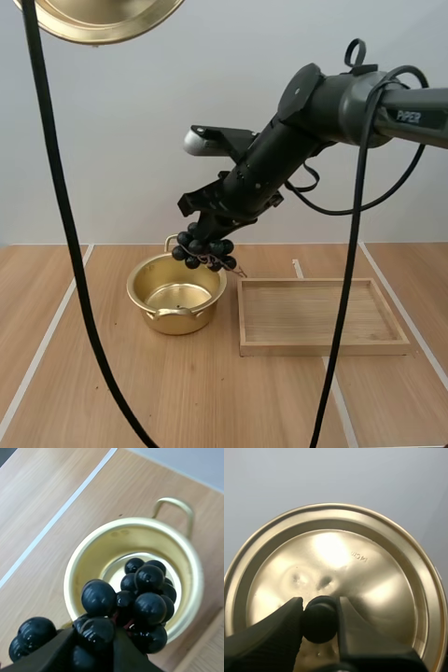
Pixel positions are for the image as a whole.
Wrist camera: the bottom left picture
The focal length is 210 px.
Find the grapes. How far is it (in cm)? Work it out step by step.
Position in the image: (141, 601)
Opposite edges: (146, 623), (153, 593)
Span in pixels = √((153 - 146)² + (623 - 593)²) = 31 px
Actual span ≈ 1.8 cm
Depth = focal length · actual span / span in pixels = 210 · 1.8 / 31 = 12.2 cm
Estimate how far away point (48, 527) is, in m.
0.389
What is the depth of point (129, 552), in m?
0.322
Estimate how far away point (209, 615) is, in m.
0.279
